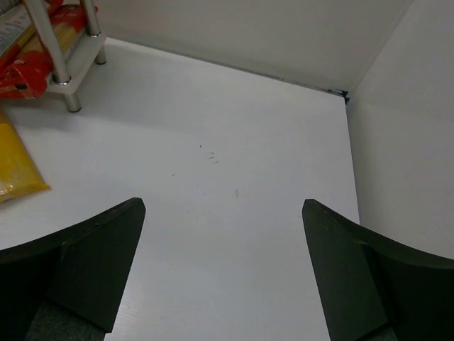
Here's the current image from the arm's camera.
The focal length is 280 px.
Query: how far r the fingers from the yellow spaghetti pack located at (21, 179)
Tell me briefly.
Result: It's 41.7 cm.
Query: How far must the arm move sideways so the gripper is aligned with the shelf leg located at (38, 14)? Tell me briefly.
Result: 27.5 cm to the left, roughly.
Query: Ignoring left-right and up-down, how far ahead of the fingers along the approach axis is the shelf leg located at (38, 14)? Tell me briefly.
Result: About 33.9 cm, forward only.
